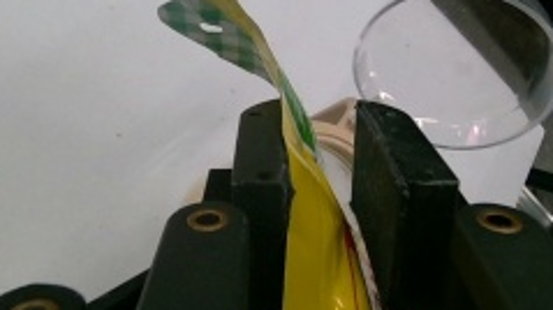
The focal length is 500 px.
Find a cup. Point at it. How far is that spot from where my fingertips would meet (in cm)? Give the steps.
Where the fingertips would meet: pixel (315, 145), depth ≈ 11.2 cm
Cup: pixel (459, 61), depth ≈ 21.0 cm
Forward = object depth − fingertip depth = 21.0 − 11.2 = 9.8 cm
Right of the fingertips ≈ 6.9 cm
Down from the fingertips ≈ -3.4 cm
Distance = √(forward² + right² + down²) = √(9.8² + 6.9² + (-3.4)²) = 12.5 cm
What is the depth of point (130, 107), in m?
0.29
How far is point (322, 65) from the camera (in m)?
0.36
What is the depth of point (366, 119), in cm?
10.1
